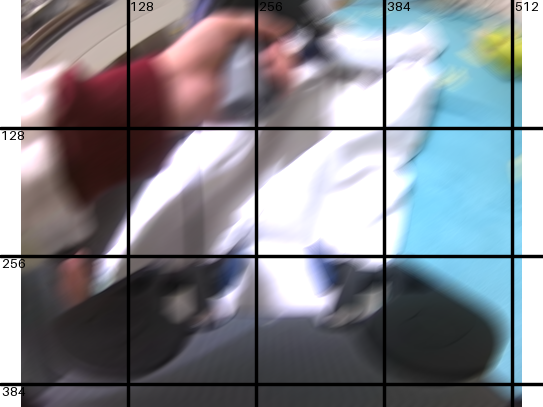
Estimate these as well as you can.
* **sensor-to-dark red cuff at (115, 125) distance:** 11.5cm.
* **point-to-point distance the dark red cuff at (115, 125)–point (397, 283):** 16.7cm.
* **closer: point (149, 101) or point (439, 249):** Point (149, 101).
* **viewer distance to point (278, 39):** 16.3cm.
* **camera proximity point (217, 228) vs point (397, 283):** Point (397, 283).
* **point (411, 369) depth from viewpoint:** 3.3cm.
